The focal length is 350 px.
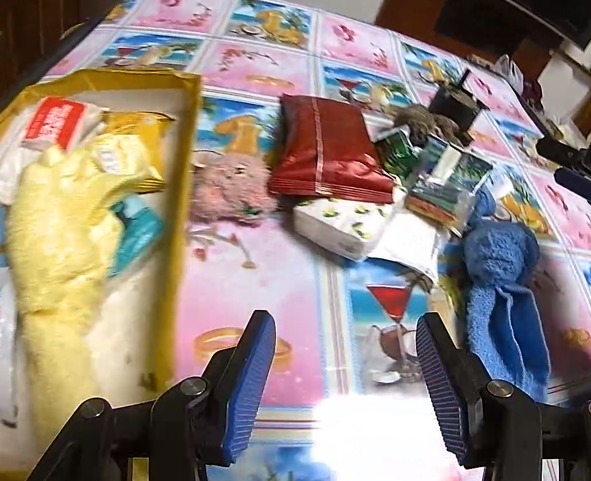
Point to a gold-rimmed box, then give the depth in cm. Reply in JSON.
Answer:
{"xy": [182, 160], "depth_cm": 20.9}

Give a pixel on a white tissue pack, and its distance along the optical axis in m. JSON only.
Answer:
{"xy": [342, 225], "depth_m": 0.218}

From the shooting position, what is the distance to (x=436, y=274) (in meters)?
0.238

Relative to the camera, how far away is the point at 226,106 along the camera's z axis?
0.317 meters

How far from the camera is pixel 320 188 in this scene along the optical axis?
0.751 ft

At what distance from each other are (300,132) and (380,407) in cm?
19.6

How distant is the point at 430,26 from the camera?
4.550 ft

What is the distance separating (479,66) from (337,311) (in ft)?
2.154

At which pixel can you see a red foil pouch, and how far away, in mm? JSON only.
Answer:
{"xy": [331, 154], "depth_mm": 238}

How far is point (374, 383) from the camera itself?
18.6 cm

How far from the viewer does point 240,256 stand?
8.69 inches

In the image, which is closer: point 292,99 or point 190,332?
point 190,332

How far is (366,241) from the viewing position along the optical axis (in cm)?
21.1

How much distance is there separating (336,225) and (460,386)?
15.1 centimetres

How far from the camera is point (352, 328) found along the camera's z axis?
20.6 cm

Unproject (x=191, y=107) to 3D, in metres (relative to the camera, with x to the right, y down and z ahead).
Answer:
(-0.084, -0.102, 0.255)

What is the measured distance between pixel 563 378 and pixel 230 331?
25.5 cm

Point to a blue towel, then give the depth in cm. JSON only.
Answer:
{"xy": [503, 286], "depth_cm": 21.5}

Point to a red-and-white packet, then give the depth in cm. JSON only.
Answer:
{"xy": [53, 123], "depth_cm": 20.5}

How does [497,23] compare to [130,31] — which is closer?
[130,31]

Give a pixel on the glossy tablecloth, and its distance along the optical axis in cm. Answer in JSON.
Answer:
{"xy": [290, 297], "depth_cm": 21.1}

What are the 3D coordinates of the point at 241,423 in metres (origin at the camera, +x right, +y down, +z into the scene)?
(-0.014, 0.044, 0.077)

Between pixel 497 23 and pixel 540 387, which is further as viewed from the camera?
pixel 497 23
